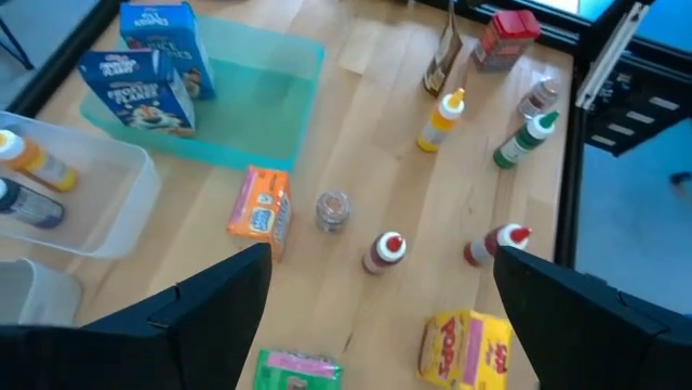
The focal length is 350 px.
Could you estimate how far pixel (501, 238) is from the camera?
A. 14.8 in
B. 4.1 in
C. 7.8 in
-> A.
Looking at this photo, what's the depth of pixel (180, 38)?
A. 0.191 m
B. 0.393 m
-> B.
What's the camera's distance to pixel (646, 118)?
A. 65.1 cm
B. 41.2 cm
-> A.
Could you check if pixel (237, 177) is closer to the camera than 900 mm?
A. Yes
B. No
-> A.
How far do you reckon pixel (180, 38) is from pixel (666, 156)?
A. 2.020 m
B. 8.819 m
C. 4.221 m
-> A.
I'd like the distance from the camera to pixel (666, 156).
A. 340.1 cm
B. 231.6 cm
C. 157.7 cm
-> C.
